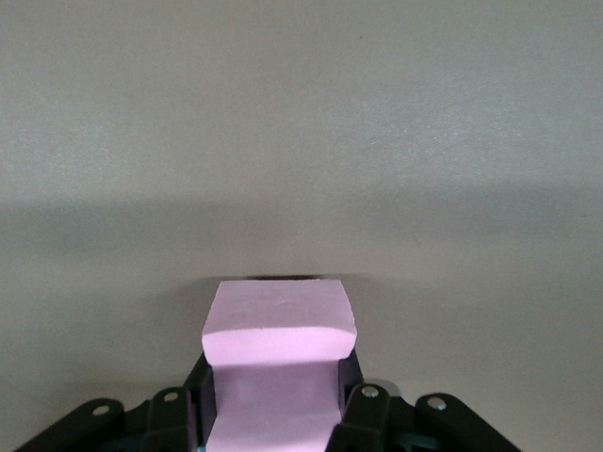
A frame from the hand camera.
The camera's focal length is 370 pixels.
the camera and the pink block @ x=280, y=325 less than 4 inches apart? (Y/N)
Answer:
N
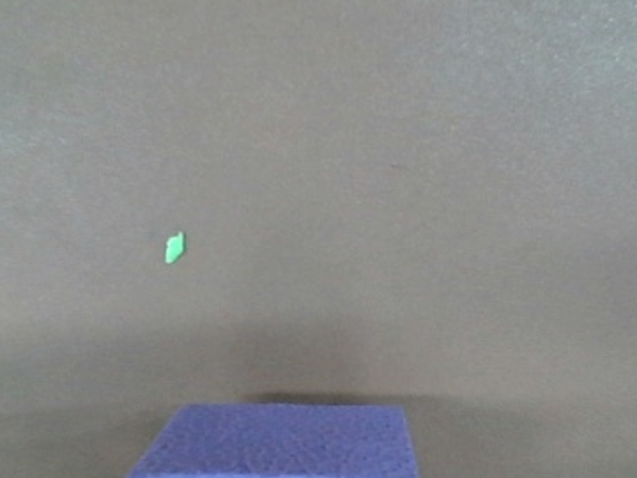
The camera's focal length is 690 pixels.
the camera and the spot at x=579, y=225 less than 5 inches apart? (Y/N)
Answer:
N
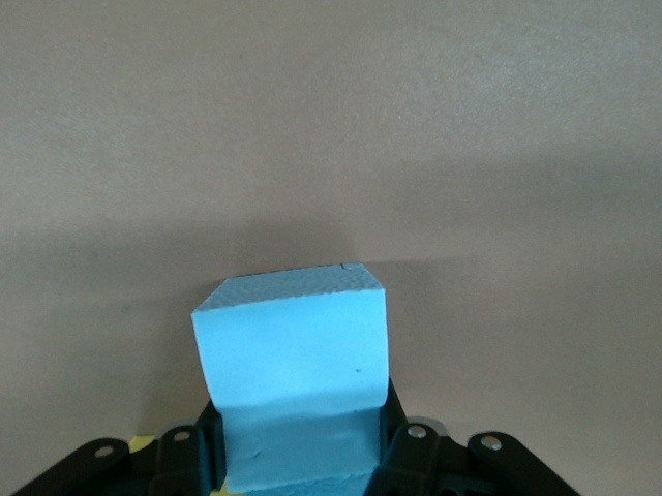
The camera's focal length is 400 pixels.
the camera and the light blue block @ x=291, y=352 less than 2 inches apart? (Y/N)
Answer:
N
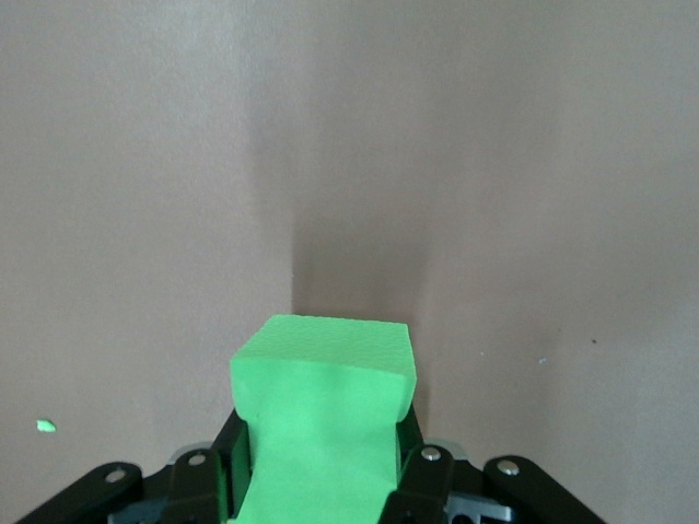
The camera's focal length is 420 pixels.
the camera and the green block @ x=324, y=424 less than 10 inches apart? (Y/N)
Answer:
Y
